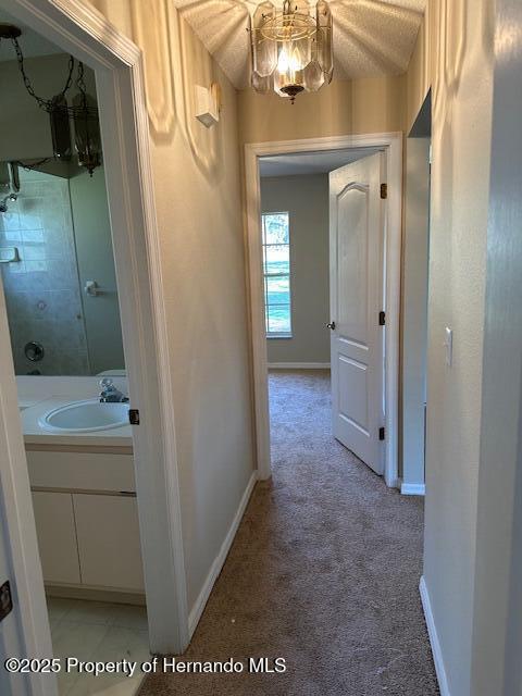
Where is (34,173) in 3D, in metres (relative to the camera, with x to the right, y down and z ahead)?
(-1.14, -0.88, 2.30)

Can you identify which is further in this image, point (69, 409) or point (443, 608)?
point (69, 409)

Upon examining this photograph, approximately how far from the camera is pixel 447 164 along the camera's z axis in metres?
1.43

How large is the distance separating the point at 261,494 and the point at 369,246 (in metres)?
1.74

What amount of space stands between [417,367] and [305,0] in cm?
193

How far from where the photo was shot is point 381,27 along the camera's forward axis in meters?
2.01

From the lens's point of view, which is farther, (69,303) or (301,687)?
(69,303)

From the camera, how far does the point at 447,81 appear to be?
4.61ft

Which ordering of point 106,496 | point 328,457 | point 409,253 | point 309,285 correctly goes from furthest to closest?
1. point 309,285
2. point 328,457
3. point 409,253
4. point 106,496

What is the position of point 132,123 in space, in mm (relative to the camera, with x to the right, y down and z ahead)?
(-401, -699, 1423)

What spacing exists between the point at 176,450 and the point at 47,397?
1054mm

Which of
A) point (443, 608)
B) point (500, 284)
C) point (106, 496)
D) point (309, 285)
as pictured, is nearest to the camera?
point (500, 284)

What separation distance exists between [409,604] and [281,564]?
61 centimetres

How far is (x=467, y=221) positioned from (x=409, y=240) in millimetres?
1535

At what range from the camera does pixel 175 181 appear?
1749 millimetres

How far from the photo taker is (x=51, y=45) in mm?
2057

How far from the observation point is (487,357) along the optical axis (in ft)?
2.08

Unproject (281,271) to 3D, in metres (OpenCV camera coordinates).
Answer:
(0.27, -1.02, 6.09)

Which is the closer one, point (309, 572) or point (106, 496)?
point (106, 496)

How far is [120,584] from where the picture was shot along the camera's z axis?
75.9 inches

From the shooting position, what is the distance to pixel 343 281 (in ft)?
10.8

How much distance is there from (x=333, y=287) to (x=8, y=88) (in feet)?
7.51

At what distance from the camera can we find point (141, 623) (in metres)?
1.95
